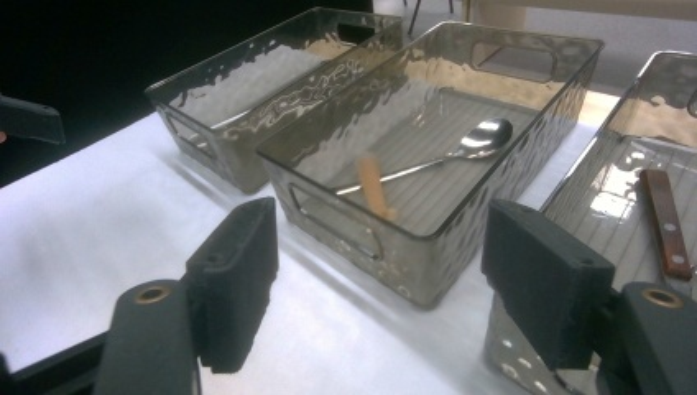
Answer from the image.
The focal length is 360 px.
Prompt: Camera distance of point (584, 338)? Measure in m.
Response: 0.069 meters.

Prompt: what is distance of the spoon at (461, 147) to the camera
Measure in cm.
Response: 32.8 centimeters.

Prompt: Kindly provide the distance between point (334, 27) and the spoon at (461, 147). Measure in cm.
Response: 27.8 centimeters.

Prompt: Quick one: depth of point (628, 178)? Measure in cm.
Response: 28.2 centimeters.

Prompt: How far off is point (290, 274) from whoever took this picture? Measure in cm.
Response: 27.1 centimeters.

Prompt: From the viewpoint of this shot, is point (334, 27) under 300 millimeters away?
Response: No.

